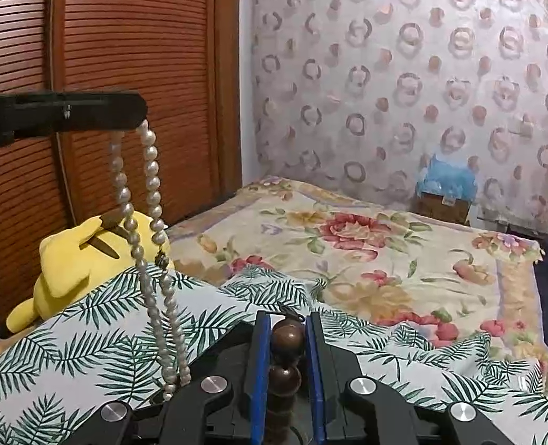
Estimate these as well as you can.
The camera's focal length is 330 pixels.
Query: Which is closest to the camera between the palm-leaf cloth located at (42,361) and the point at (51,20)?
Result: The palm-leaf cloth located at (42,361) is the nearer one.
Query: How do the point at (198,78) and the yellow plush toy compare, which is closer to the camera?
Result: The yellow plush toy is closer to the camera.
